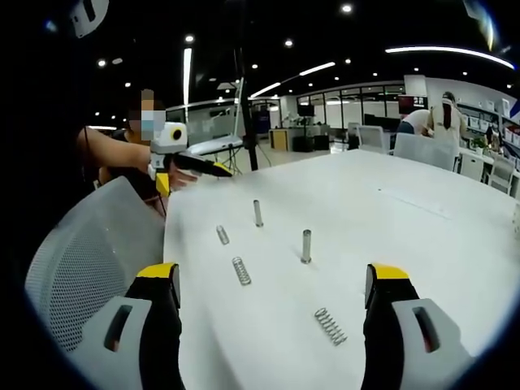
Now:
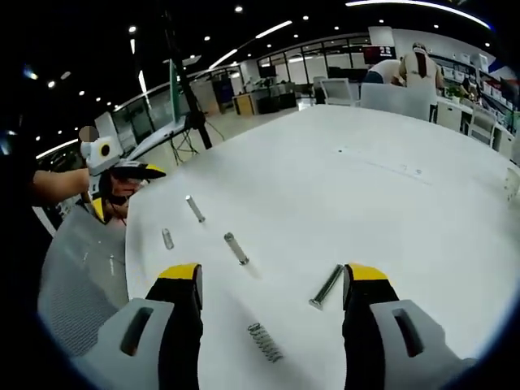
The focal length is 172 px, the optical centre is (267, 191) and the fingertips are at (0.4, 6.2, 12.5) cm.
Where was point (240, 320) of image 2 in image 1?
[305, 307]
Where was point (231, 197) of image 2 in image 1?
[288, 210]
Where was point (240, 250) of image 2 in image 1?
[308, 249]
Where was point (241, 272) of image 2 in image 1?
[303, 269]
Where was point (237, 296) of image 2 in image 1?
[301, 287]
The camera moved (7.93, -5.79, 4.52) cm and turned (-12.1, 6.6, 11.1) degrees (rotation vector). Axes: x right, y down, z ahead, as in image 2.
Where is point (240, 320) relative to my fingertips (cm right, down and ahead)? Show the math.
Match in image 1: (305, 307)
Lens distortion: too large to triangulate
Depth by eye ~ 15.9 cm
Right of the camera ~ -3.1 cm
Down from the camera ~ 15.1 cm
Offset = (right, down, depth) - fingertips = (-3.1, 15.1, 15.9) - (0.4, 6.2, 12.5) = (-3.5, 8.9, 3.4) cm
Between the fingers? no
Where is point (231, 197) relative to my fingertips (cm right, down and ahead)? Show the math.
Match in image 1: (288, 210)
Lens distortion: small
Without the rotation = (288, 210) rotated by (12.1, -6.6, -11.1) degrees = (268, 171)
Disparity in x = 268 - 231 = 37 px
Pixels from centre = 268 - 267 = 1 px
Depth = (focal length * move right - pixels from centre * move ahead) / disparity = (172 * 7.93 - 1 * 4.52) / 37 = (1363.96 - 4.52) / 37 = 1359.44 / 37 = 36.7 cm
Right of the camera ~ -7.6 cm
Down from the camera ~ 1.1 cm
Offset = (right, down, depth) - fingertips = (-7.6, 1.1, 36.7) - (0.4, 6.2, 12.5) = (-8.0, -5.1, 24.2) cm
Between the fingers? no
